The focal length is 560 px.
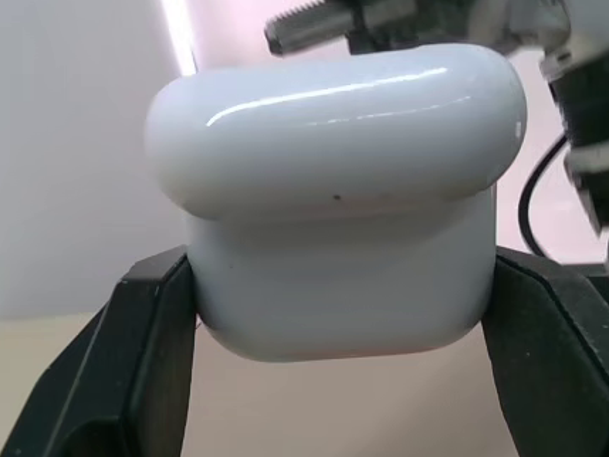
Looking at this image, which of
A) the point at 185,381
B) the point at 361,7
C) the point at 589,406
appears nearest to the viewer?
the point at 589,406

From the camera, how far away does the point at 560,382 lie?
0.227 ft

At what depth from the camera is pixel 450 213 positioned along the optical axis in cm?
8.1

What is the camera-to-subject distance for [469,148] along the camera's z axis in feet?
0.230

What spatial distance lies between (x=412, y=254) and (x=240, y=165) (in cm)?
3.0

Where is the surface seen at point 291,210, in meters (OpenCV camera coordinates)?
(-0.002, -0.002, 0.075)

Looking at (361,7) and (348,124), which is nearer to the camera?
(348,124)

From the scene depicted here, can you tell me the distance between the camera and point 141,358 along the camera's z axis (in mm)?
64

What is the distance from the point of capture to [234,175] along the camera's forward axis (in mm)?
71

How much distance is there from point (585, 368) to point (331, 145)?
3.9cm

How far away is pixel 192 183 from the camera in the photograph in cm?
7.2

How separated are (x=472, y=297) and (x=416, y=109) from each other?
0.033 m

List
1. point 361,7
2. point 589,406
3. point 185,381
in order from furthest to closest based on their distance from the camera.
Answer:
1. point 361,7
2. point 185,381
3. point 589,406

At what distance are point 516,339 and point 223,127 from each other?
0.052 metres

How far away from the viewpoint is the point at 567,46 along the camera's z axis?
0.270 metres

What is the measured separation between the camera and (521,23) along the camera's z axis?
10.43 inches

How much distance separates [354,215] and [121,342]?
35 mm

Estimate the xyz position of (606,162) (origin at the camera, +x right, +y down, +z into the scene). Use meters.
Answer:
(0.145, -0.032, 0.273)

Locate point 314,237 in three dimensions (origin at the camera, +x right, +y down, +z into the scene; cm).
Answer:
(0.1, 0.1, 8.3)

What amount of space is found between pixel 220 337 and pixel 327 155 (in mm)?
38

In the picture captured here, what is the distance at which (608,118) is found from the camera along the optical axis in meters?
0.271

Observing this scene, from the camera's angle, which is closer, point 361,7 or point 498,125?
point 498,125

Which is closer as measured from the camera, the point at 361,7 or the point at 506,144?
the point at 506,144
